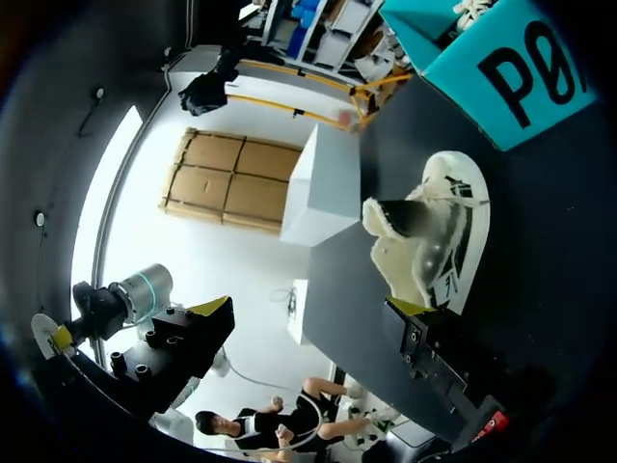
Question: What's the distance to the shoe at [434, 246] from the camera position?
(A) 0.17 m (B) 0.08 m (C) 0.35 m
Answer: A

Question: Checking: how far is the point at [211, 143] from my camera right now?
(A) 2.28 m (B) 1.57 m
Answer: B

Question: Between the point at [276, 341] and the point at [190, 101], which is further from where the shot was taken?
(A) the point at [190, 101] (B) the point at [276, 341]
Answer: B

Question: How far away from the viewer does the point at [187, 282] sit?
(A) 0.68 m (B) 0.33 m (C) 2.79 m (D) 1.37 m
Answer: D

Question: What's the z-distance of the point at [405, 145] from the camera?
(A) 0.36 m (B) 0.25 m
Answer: A

